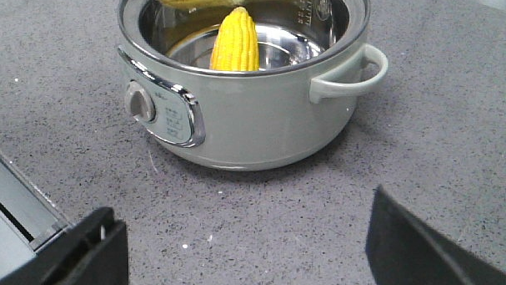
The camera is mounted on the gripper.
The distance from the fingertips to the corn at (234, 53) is 314 mm.
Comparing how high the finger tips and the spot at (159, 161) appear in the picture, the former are lower.
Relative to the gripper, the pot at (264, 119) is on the right.
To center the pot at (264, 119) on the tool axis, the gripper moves 19 mm right and 47 mm down.
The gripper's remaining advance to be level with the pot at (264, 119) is 222 mm.
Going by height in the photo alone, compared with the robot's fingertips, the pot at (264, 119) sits higher.
